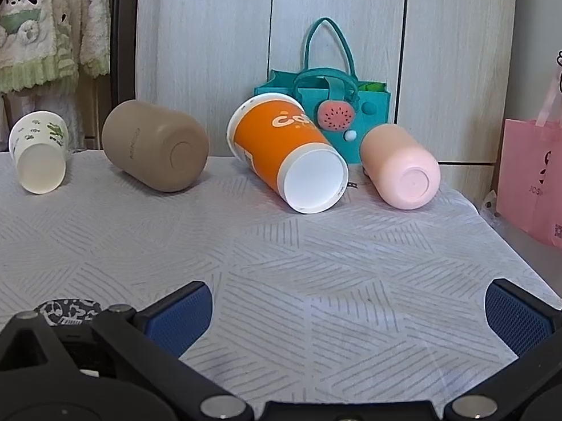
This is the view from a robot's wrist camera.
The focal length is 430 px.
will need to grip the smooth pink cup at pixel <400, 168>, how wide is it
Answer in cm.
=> 5.6 centimeters.
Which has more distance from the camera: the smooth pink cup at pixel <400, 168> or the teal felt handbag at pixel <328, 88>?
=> The teal felt handbag.
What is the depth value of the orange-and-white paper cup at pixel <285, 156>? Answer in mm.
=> 340 millimeters.
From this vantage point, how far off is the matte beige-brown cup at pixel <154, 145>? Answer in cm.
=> 33.4 centimeters.
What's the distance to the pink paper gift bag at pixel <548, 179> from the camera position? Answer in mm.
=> 882 millimeters.
